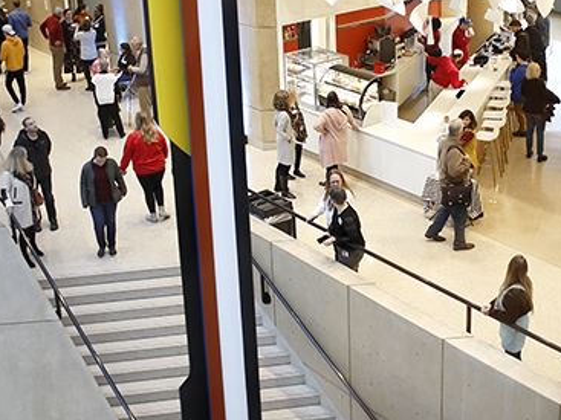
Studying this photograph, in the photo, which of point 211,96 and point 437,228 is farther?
point 437,228

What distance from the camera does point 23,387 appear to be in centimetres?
938

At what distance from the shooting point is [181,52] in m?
1.62

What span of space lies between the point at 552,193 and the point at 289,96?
3.81m

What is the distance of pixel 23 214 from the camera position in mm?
10548

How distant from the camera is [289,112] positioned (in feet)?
41.0

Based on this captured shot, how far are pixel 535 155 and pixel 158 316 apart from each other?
668cm

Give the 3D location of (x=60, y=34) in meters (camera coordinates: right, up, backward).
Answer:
(-3.96, 3.18, -17.12)

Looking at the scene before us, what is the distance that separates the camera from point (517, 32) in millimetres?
15272

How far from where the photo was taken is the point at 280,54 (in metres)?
14.4

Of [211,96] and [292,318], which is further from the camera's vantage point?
[292,318]

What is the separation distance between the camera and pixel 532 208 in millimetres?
11920

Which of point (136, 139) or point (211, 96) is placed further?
point (136, 139)

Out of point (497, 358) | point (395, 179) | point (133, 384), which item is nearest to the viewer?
point (497, 358)

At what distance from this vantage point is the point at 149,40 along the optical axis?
1590mm

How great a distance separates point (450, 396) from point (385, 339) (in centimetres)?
87

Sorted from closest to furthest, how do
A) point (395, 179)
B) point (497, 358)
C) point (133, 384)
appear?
point (497, 358) → point (133, 384) → point (395, 179)

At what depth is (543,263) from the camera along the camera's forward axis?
10.4m

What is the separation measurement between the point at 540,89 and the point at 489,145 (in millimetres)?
1081

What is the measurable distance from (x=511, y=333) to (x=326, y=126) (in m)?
5.11

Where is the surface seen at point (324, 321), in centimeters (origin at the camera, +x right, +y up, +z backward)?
(46, -114, -950)

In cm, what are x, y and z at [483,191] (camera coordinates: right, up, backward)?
(280, 25, -1265)

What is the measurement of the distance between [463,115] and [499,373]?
5.14m
